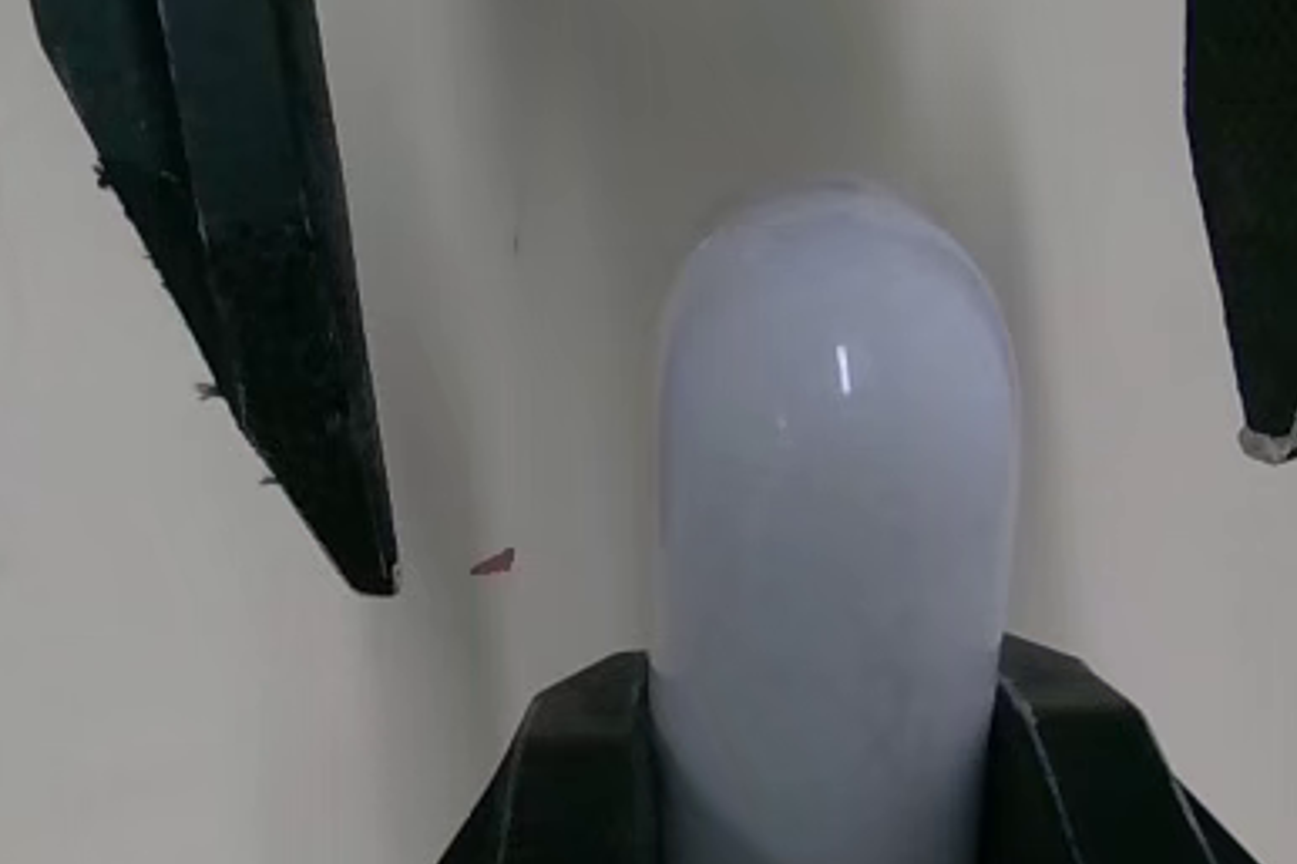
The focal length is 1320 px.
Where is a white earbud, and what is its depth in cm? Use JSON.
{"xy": [838, 438], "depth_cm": 7.2}
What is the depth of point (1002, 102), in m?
0.21
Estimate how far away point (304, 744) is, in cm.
17.6
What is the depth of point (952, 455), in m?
0.07
